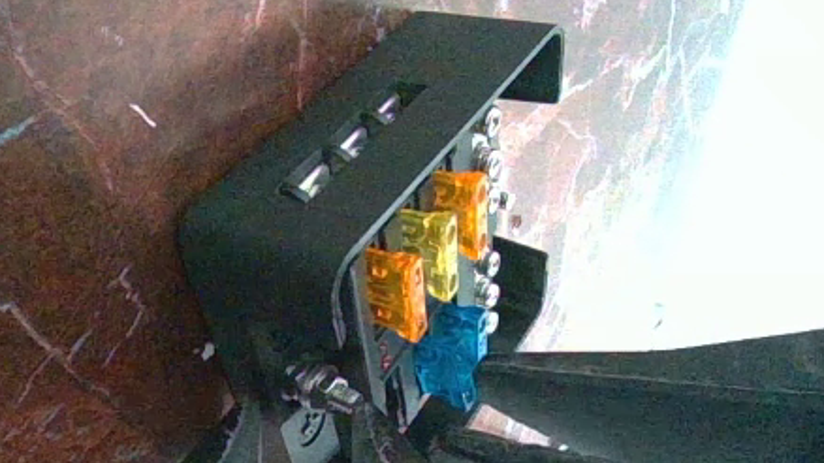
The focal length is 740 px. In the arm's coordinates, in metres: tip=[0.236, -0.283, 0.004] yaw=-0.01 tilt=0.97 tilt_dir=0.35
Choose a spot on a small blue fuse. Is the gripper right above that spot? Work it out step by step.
Small blue fuse: at (448, 356)
Where the gripper would land: (276, 410)
Offset right in the picture ≈ 0.037 m
Offset up in the picture ≈ 0.000 m
Picture right, in the arm's axes = (cos(yaw), sin(yaw)) = (cos(-0.01), sin(-0.01)) = (1.000, -0.010)
Picture up, in the arm's axes = (-sin(yaw), cos(yaw)) = (0.010, 1.000)
Move = offset right × picture right + offset up × picture up = 0.037 × (1.000, -0.010) + 0.000 × (0.010, 1.000) = (0.037, 0.000) m
Target = tip + move = (0.236, -0.283) + (0.037, 0.000) = (0.273, -0.283) m
Length of the move = √(0.037² + 0.000²) = 0.037 m
Lined up (within 0.02 m)? 0.037 ≥ 0.02, so no
